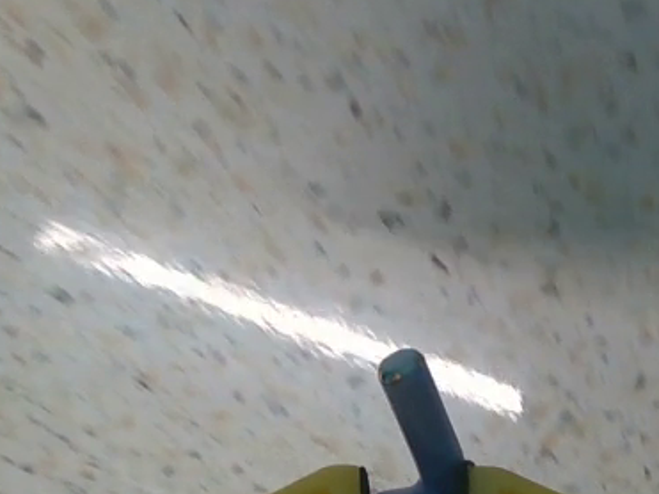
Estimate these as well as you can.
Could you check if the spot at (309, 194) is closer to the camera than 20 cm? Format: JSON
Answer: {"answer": true}
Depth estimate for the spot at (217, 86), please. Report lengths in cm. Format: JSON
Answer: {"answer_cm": 12.7}
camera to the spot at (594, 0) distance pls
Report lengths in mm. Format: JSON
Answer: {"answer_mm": 108}
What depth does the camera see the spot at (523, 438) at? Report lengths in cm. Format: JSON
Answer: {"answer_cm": 13.7}
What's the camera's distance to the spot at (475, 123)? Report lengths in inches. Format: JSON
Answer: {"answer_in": 4.7}
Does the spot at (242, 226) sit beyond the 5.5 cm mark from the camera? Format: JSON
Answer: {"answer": true}
